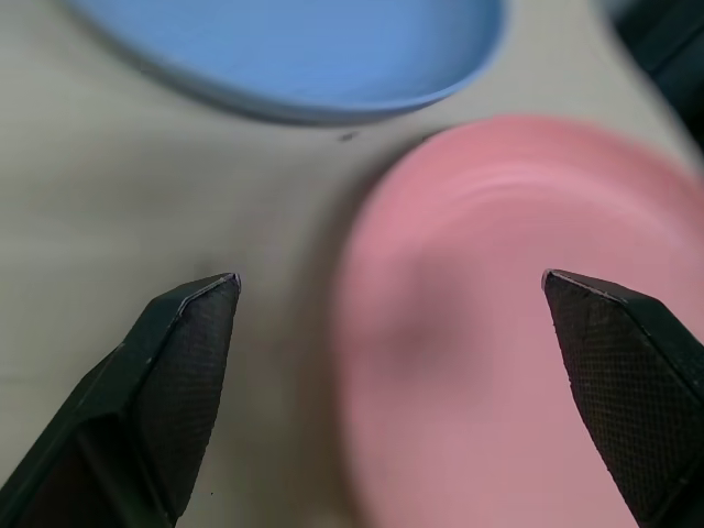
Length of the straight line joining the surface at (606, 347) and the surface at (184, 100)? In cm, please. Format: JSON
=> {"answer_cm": 15}
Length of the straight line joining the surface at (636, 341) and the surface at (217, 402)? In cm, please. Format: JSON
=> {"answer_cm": 7}
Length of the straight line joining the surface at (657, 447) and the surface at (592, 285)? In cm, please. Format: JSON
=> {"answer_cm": 3}
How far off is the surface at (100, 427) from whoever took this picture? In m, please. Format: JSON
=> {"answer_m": 0.06}
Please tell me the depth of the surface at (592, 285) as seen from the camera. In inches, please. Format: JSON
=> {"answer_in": 3}
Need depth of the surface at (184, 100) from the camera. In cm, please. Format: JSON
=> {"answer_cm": 16}
